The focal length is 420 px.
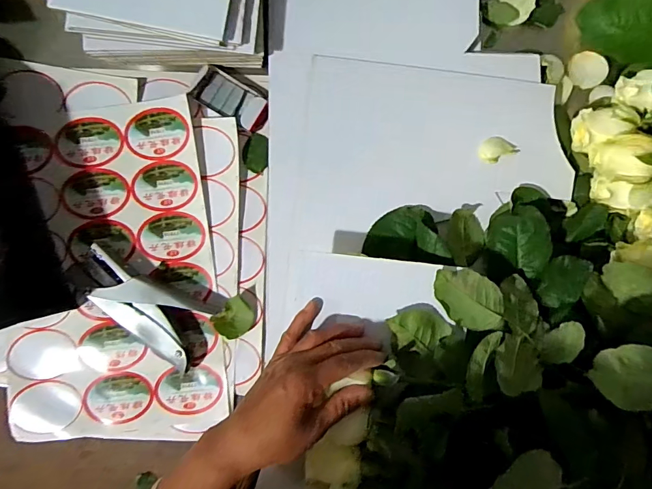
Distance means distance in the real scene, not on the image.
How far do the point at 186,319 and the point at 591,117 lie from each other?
0.453 m

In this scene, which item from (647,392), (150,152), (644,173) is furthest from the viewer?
(150,152)

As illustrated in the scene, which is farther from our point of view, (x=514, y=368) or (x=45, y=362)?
(x=45, y=362)

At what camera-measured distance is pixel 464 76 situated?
0.428m

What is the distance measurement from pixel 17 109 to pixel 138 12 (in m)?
0.177

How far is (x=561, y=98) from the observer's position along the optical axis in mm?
439

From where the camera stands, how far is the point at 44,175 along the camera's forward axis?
0.432m

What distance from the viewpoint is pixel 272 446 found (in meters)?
0.311

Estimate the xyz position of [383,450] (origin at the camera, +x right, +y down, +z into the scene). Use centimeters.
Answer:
(4.8, 17.3, 34.8)

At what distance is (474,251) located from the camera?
41.5 centimetres

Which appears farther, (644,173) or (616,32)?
(644,173)

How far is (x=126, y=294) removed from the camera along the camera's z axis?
1.383 feet

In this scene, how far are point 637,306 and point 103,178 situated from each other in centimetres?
54.2

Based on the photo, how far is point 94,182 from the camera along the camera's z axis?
0.444 m

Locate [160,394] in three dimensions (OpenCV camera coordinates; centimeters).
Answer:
(-17.4, 15.8, 44.3)

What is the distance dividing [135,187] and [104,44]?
0.136 metres

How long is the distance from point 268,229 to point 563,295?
29.5cm

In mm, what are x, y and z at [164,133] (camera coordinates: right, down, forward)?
(-166, -114, 435)

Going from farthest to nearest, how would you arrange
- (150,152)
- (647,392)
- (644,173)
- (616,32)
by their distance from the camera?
(150,152) > (644,173) > (647,392) > (616,32)

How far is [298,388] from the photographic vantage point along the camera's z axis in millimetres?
315

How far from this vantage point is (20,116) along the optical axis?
1.575 ft

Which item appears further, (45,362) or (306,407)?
(45,362)

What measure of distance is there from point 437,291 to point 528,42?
0.295m
